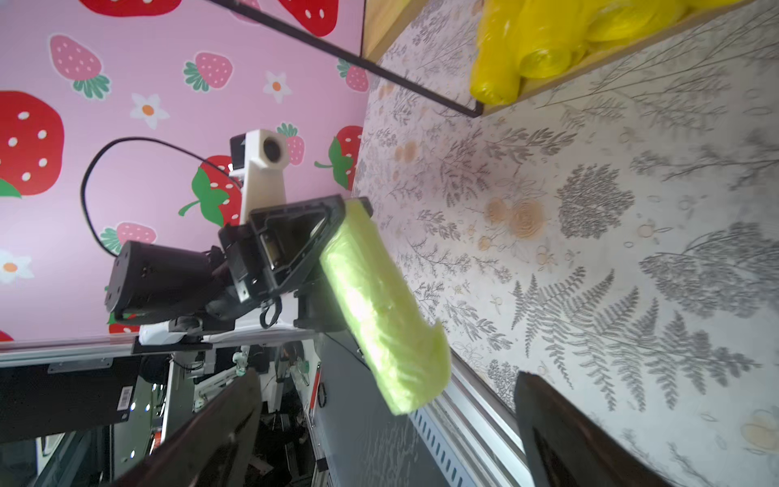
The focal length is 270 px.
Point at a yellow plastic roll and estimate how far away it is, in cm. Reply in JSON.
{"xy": [404, 347], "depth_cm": 17.0}
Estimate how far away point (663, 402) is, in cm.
19.1
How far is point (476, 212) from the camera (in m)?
0.351
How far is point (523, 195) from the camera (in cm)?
29.5
